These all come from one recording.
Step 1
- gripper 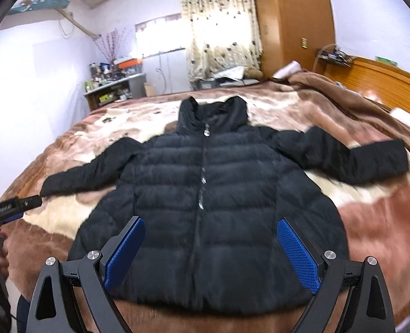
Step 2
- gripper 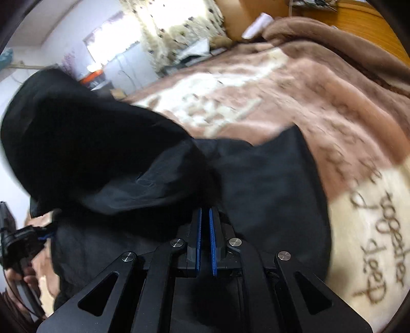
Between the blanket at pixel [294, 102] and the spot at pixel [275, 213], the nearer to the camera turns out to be the spot at pixel [275, 213].
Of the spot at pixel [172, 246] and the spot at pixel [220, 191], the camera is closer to the spot at pixel [172, 246].
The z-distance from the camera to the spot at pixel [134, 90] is 1.62 m.
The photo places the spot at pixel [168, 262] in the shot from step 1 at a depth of 0.22 m.
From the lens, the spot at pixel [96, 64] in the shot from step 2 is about 1.24 m away.
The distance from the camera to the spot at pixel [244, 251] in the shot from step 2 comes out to 0.07 m.
